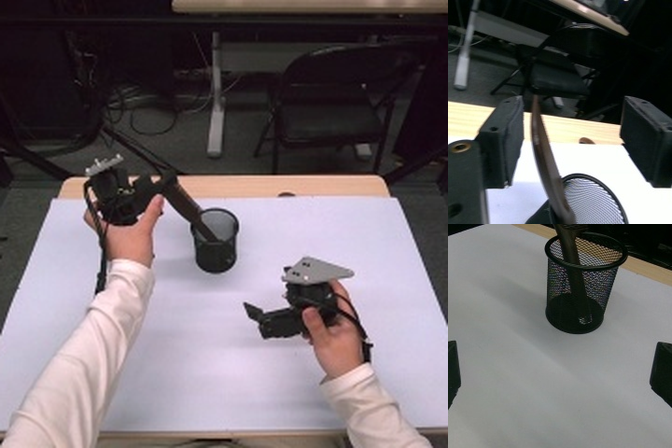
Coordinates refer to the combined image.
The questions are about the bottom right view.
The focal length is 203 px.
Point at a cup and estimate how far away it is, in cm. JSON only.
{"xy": [585, 280], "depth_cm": 21.2}
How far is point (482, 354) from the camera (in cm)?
24.9
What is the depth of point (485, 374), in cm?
23.1
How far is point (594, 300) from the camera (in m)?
0.236
